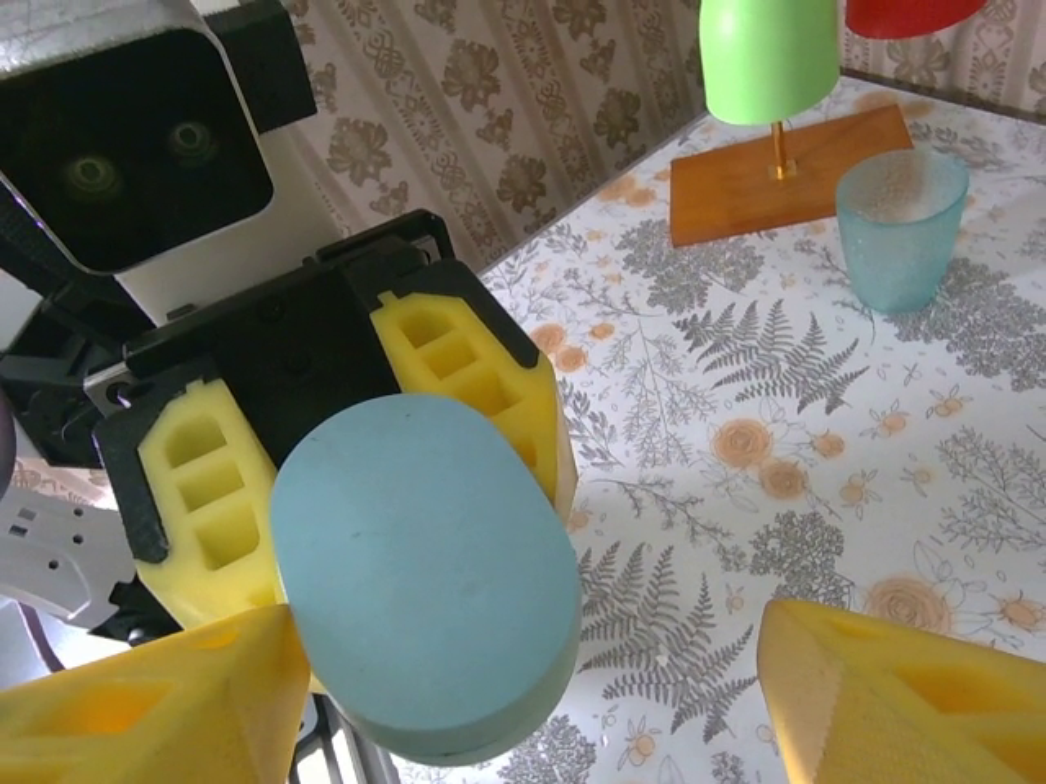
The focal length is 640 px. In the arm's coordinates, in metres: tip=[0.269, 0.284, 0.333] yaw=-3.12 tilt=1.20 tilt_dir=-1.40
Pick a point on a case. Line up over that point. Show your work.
Case: pixel (425, 572)
Where the gripper would land: (535, 634)
Error right in the image: about -0.012 m
Error up in the image: about 0.005 m
Image right, in the arm's axes = (cos(yaw), sin(yaw)) = (cos(-3.12), sin(-3.12)) = (-1.000, -0.022)
Image up, in the arm's axes = (-sin(yaw), cos(yaw)) = (0.022, -1.000)
Move = error right * image right + error up * image up = -0.012 * (-1.000, -0.022) + 0.005 * (0.022, -1.000) = (0.012, -0.005) m
Target = tip + move = (0.269, 0.284) + (0.012, -0.005) = (0.281, 0.279) m
Length of the move = sqrt(0.012^2 + (-0.005)^2) = 0.013 m
Lined up already (within 0.02 m)? 0.013 < 0.02, so yes
